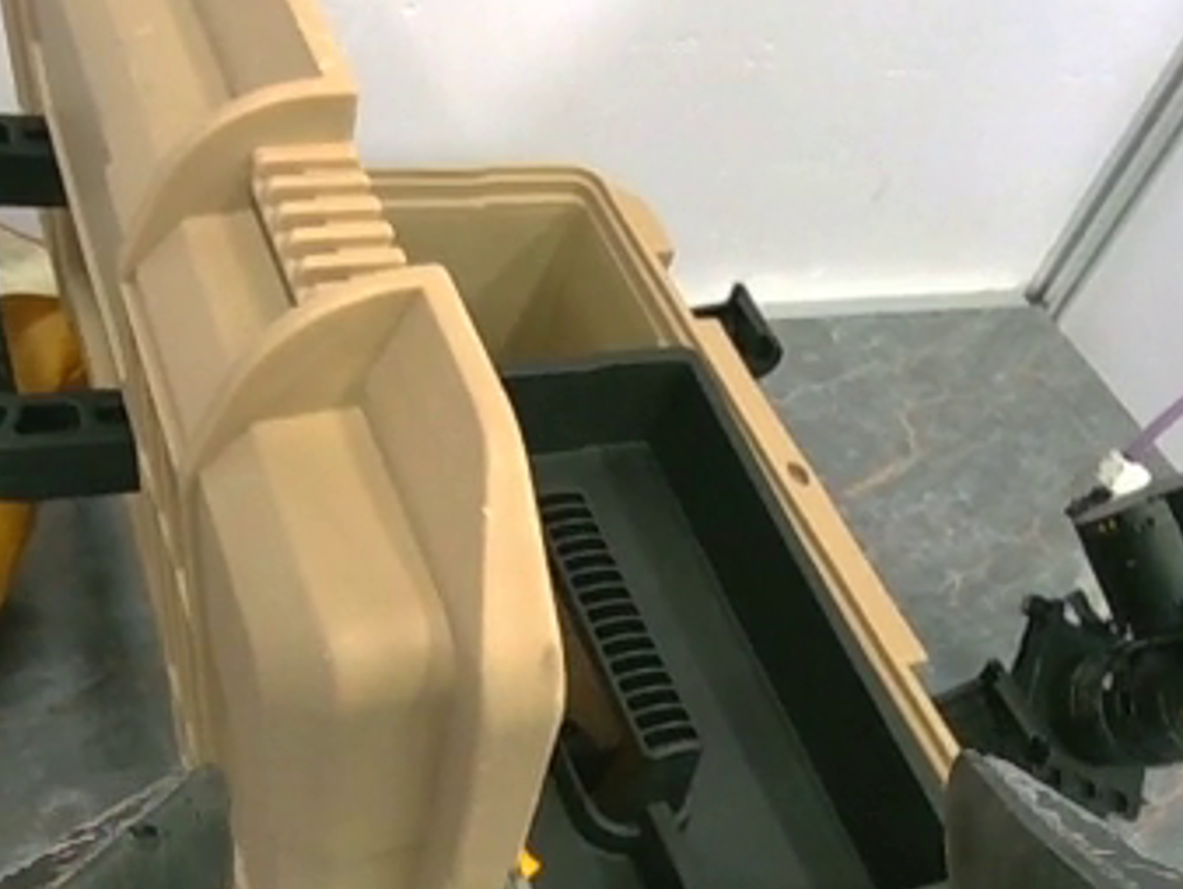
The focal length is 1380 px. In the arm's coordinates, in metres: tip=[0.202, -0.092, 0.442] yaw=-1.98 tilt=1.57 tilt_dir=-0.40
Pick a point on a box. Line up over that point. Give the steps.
Box: at (439, 684)
Going straight down, the gripper lands: below the image
Gap right in the image ≈ -0.012 m
Gap up in the image ≈ 0.048 m
Image right, in the arm's axes = (cos(yaw), sin(yaw)) = (cos(-1.98), sin(-1.98)) = (-0.398, -0.917)
Image up, in the arm's axes = (-sin(yaw), cos(yaw)) = (0.917, -0.398)
Move = gap right × image right + gap up × image up = -0.012 × (-0.398, -0.917) + 0.048 × (0.917, -0.398) = (0.049, -0.008) m
Goal = tip + move = (0.202, -0.092) + (0.049, -0.008) = (0.251, -0.100) m
Distance to move = √(0.049² + (-0.008)²) = 0.050 m
Lined up already (within 0.02 m)? 0.050 ≥ 0.02, so no
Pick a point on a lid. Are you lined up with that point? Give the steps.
Lid: at (330, 512)
Going straight down, the gripper lands: below the image
Gap right in the image ≈ -0.033 m
Gap up in the image ≈ 0.075 m
Image right, in the arm's axes = (cos(yaw), sin(yaw)) = (cos(-1.98), sin(-1.98)) = (-0.398, -0.917)
Image up, in the arm's axes = (-sin(yaw), cos(yaw)) = (0.917, -0.398)
Move = gap right × image right + gap up × image up = -0.033 × (-0.398, -0.917) + 0.075 × (0.917, -0.398) = (0.082, 0.000) m
Goal = tip + move = (0.202, -0.092) + (0.082, 0.000) = (0.284, -0.092) m
Distance to move = √(0.082² + 0.000²) = 0.082 m
Lined up (within 0.02 m)? 0.082 ≥ 0.02, so no
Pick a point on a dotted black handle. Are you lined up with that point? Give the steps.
Dotted black handle: at (5, 442)
Going straight down, the gripper lands: below the image
Gap right in the image ≈ -0.113 m
Gap up in the image ≈ 0.166 m
Image right, in the arm's axes = (cos(yaw), sin(yaw)) = (cos(-1.98), sin(-1.98)) = (-0.398, -0.917)
Image up, in the arm's axes = (-sin(yaw), cos(yaw)) = (0.917, -0.398)
Move = gap right × image right + gap up × image up = -0.113 × (-0.398, -0.917) + 0.166 × (0.917, -0.398) = (0.197, 0.038) m
Goal = tip + move = (0.202, -0.092) + (0.197, 0.038) = (0.399, -0.054) m
Distance to move = √(0.197² + 0.038²) = 0.201 m
Lined up (within 0.02 m)? 0.201 ≥ 0.02, so no
